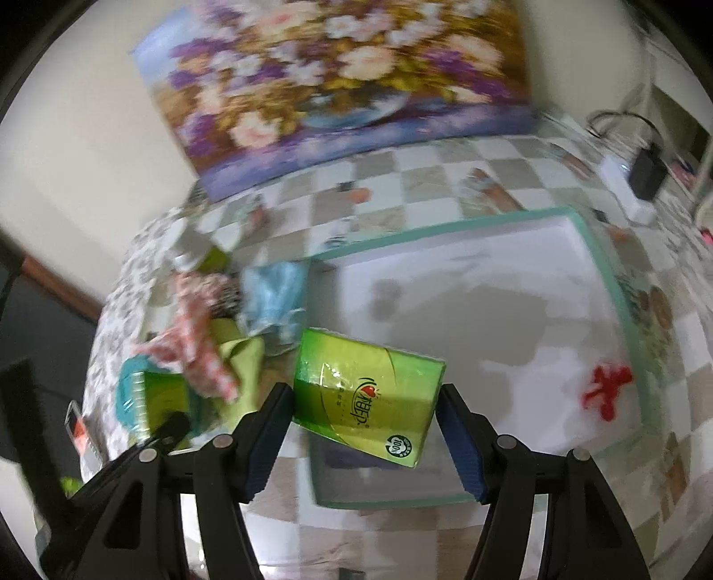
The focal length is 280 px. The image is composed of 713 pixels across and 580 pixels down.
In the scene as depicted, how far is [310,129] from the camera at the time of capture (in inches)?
13.60

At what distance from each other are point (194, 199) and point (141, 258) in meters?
0.20

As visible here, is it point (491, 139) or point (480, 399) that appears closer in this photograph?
point (480, 399)

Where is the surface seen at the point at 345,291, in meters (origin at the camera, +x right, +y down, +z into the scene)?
(-0.016, -0.023, 0.273)

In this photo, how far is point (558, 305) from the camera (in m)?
0.20

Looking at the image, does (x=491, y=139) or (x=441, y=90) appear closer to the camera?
(x=441, y=90)

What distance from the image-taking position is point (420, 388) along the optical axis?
0.10m

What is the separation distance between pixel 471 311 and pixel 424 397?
0.16 metres

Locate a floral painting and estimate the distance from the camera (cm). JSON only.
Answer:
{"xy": [334, 80], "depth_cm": 28.2}

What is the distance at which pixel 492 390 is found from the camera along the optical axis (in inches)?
7.74

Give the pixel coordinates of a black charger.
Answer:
(642,179)

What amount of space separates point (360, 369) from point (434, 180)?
0.29m

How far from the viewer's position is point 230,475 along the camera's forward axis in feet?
0.20

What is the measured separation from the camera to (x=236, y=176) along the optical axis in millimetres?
405

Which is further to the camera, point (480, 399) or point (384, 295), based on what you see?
point (384, 295)

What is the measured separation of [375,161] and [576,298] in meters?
0.32

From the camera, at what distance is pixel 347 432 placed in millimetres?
104

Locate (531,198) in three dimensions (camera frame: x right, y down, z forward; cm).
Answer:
(20.2, -13.7, 25.7)

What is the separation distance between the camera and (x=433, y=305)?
24.1 cm
